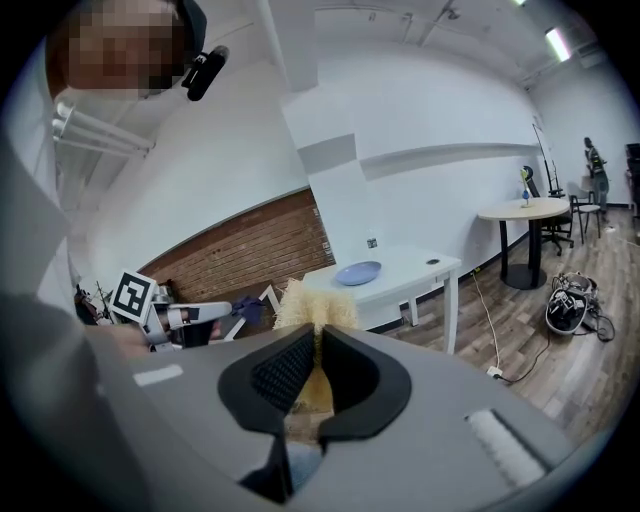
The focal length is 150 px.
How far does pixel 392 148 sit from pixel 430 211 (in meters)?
0.695

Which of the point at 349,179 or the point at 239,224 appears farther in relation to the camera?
the point at 239,224

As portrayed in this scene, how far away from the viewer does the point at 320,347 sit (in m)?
0.102

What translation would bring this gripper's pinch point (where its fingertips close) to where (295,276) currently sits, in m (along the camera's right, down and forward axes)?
(-0.223, 0.185, 1.257)

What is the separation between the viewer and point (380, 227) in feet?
3.588

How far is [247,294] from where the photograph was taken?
1.154 m

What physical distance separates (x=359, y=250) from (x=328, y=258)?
31.7cm

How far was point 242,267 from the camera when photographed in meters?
1.357

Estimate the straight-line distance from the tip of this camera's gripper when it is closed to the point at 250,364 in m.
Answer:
0.060

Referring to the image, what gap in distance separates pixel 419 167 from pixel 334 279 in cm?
133.1

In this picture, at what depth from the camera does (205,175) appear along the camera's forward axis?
108.7 cm

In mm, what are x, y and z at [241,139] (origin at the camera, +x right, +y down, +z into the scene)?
(-676, -953, 1035)

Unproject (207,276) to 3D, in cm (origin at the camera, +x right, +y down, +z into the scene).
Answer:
(-120.1, 27.6, 137.6)

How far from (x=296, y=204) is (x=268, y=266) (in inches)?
24.32

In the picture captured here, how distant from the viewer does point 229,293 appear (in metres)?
1.337

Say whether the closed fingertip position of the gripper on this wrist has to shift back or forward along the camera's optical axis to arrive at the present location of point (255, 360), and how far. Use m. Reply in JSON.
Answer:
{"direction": "back", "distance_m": 0.052}

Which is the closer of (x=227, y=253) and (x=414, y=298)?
(x=414, y=298)

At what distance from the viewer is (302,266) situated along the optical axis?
1.350 metres

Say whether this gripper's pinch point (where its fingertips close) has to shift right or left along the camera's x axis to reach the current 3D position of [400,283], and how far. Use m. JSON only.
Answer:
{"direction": "right", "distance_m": 0.326}

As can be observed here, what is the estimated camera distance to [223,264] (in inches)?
53.36

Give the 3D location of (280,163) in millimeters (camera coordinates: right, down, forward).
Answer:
(-317, -690, 1080)

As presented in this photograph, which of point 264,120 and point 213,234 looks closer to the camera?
point 264,120

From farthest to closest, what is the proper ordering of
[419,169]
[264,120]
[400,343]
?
[419,169], [264,120], [400,343]

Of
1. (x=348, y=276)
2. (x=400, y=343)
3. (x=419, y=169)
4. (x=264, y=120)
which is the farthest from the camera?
(x=419, y=169)

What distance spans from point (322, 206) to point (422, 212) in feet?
3.177

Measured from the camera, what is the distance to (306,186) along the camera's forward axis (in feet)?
3.724

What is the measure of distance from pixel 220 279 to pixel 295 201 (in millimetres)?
1095
